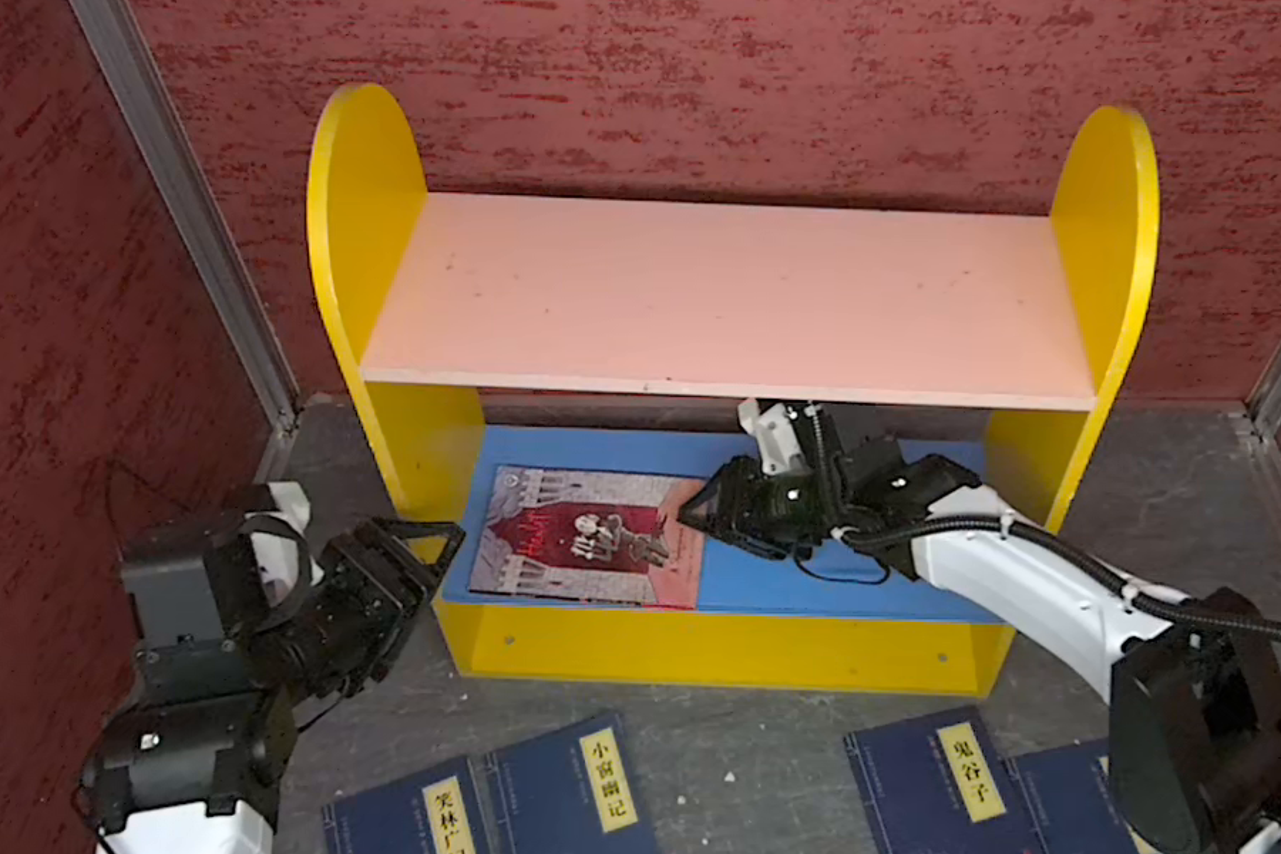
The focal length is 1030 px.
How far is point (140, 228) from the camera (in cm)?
98.6
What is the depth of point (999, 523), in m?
0.656
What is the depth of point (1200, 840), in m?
0.546
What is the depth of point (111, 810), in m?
0.475
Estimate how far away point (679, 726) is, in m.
0.971
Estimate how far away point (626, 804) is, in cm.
90.9
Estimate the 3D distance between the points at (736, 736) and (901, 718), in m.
0.158
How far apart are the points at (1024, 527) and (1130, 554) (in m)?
0.541
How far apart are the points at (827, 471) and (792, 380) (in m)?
0.092
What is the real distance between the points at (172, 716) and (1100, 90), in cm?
91.1
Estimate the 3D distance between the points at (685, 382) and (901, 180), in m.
0.460
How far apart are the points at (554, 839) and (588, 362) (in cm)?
43.9
